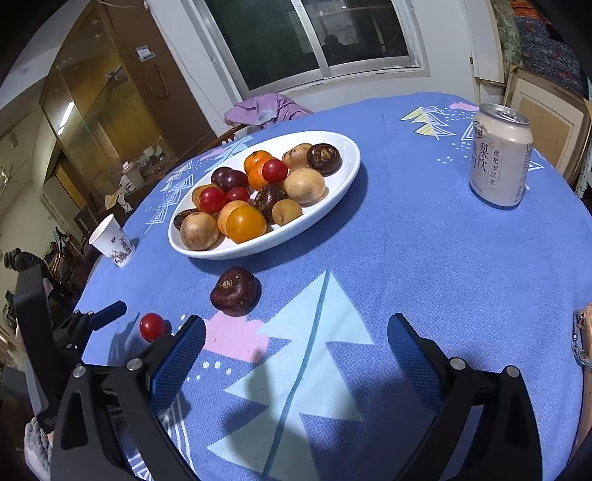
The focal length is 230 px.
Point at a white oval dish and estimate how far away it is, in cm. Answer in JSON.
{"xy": [336, 192], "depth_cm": 18.4}
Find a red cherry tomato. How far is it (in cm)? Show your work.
Position in the image: (274, 172)
Edge pixels: (262, 171), (288, 171)
Size in pixels = 288 - 262 = 26 px
Actual size ~ 2.8 cm
Depth = focal length * actual size / size in pixels = 230 * 2.8 / 26 = 24.8 cm
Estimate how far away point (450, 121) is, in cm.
27.2
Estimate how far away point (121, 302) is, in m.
0.208
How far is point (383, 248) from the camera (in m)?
0.179
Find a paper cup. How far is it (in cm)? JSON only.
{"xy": [107, 238], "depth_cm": 29.7}
